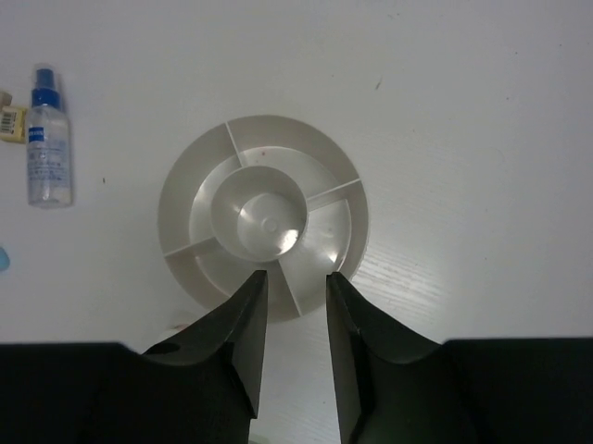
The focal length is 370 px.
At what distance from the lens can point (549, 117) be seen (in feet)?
1.174

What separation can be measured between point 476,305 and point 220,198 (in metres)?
0.259

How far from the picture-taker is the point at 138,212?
0.343 meters

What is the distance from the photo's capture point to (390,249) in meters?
0.344

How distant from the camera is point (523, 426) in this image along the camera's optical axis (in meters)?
0.029

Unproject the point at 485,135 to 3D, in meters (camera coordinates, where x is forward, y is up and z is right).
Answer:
(0.355, 0.089, 0.179)

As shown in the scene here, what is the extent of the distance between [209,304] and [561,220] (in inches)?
13.15

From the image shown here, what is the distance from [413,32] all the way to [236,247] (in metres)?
0.291

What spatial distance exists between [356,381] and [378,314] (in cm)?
2.9

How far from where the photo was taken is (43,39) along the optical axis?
1.168ft

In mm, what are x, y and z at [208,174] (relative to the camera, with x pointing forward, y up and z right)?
(281, 40, -73)

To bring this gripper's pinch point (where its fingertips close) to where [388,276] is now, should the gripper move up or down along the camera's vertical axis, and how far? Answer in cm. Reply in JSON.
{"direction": "down", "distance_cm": 2.5}

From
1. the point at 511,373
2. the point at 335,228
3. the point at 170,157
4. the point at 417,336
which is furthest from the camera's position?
the point at 170,157

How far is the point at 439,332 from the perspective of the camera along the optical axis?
33.7cm

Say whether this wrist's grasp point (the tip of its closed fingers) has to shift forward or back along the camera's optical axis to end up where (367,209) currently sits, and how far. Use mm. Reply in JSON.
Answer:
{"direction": "forward", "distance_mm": 99}

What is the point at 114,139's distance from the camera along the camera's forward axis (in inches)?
13.73

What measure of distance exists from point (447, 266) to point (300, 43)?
0.261 metres

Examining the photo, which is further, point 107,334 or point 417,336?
point 107,334

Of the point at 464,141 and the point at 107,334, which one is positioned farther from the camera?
the point at 464,141

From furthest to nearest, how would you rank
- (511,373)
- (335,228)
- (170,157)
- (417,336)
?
(170,157) → (335,228) → (417,336) → (511,373)

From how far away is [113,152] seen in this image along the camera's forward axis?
0.348m

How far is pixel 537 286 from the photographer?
343mm

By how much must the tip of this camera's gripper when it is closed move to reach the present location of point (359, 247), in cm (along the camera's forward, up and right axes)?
(10.7, 0.7, 4.2)

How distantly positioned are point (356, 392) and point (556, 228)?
364 mm

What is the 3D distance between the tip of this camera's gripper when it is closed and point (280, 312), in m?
0.111

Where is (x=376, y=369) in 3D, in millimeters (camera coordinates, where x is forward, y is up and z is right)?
(51, -20, 10)
